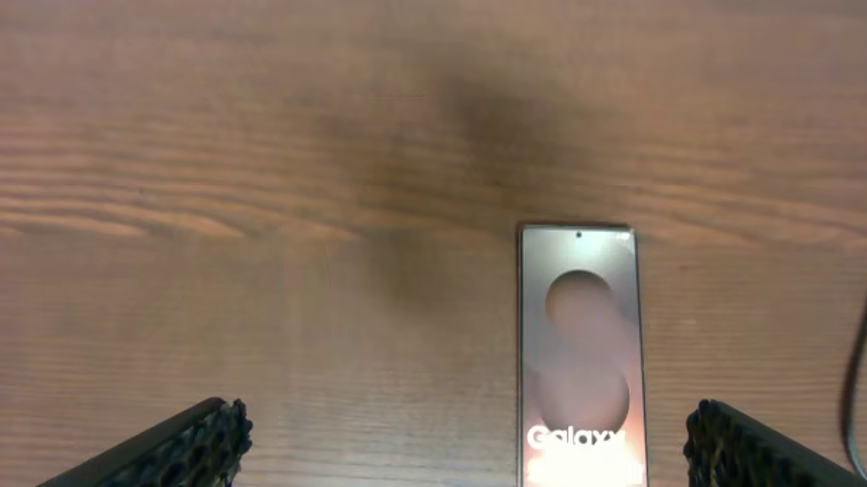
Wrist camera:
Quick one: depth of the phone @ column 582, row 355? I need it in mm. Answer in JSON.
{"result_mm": 286}

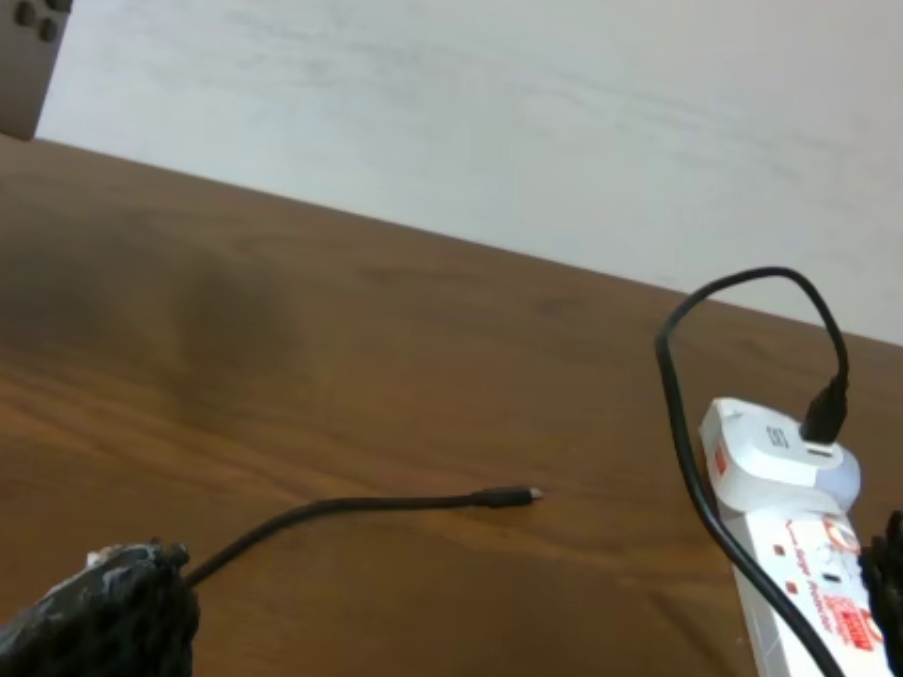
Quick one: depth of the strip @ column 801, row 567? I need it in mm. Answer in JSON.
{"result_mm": 311}

